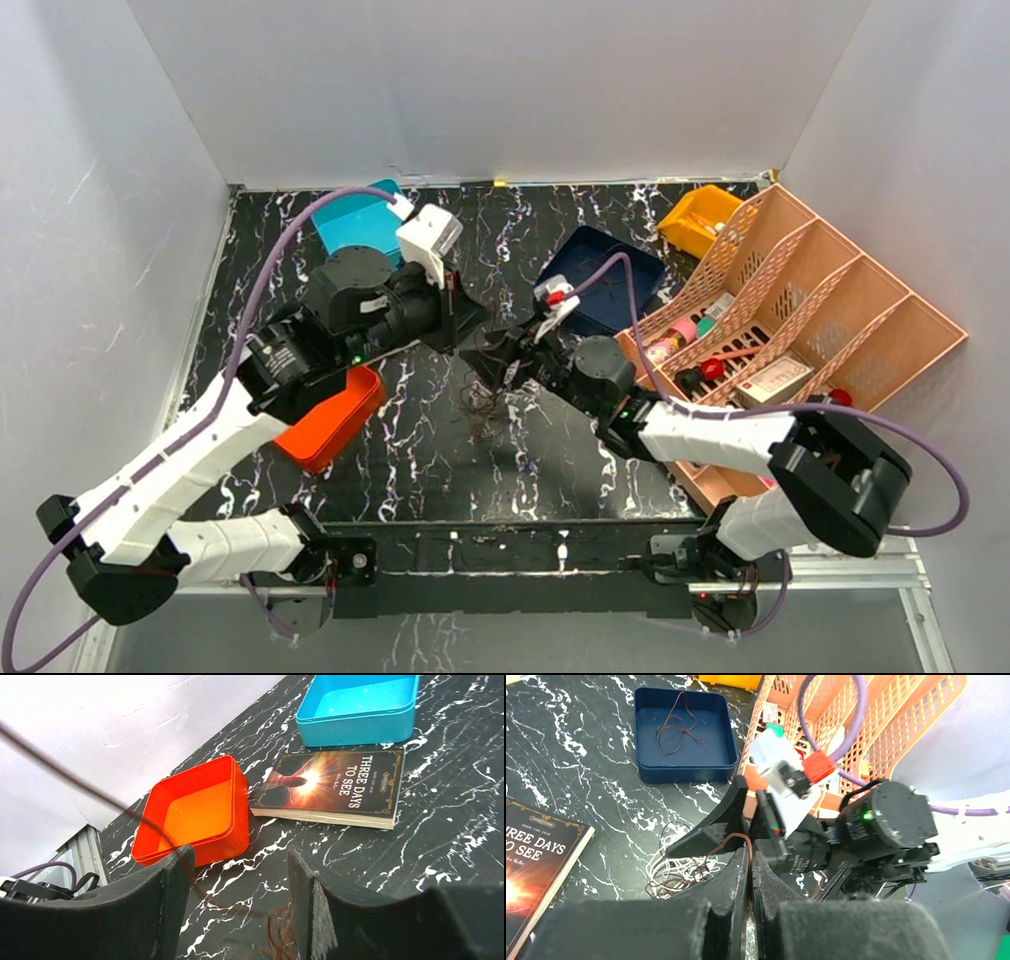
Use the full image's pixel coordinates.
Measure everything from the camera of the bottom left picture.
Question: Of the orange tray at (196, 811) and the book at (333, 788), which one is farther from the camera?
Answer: orange tray

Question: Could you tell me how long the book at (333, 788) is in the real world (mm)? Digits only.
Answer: 206

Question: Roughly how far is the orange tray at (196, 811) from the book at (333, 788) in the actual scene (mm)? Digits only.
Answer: 260

